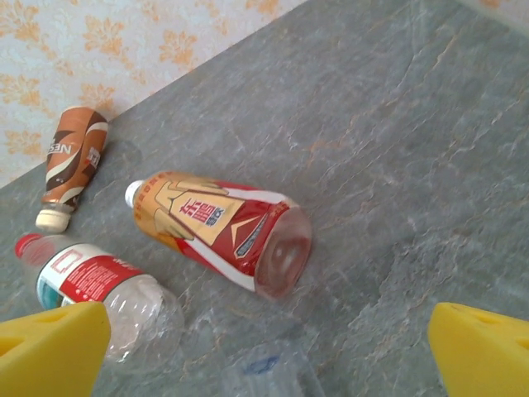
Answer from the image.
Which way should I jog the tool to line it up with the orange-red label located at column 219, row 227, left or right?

Left

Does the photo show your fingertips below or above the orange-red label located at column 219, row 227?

Below

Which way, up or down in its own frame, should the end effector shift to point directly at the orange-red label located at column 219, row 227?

Down

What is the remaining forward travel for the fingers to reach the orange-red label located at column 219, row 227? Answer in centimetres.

About 12 cm

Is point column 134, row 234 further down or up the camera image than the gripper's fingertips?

Up

